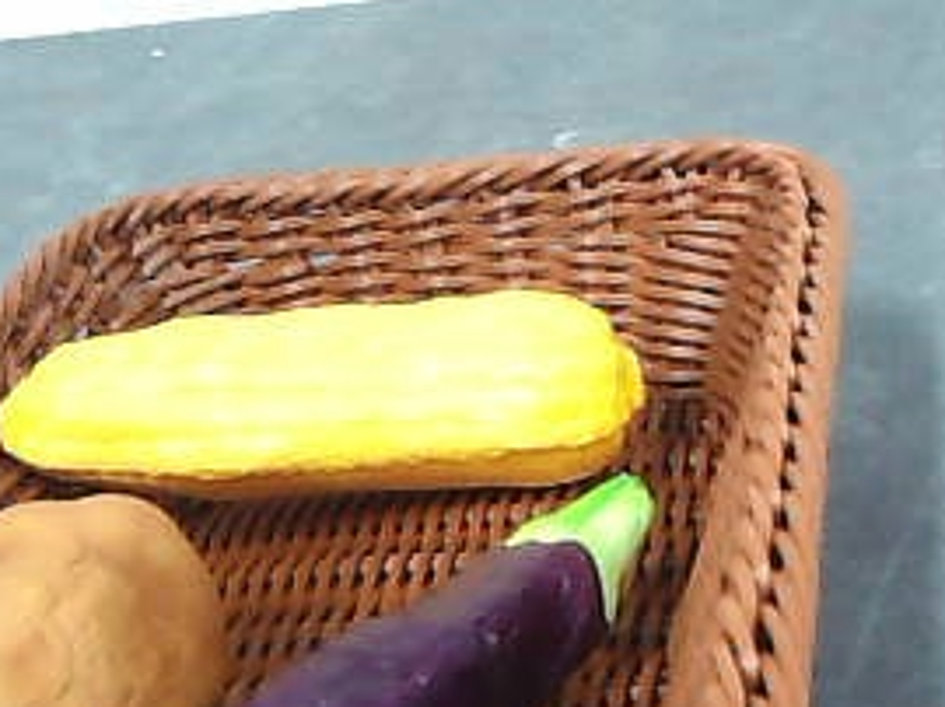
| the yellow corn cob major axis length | 13.2 cm |
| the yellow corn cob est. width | 3.9 cm |
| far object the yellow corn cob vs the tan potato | The yellow corn cob |
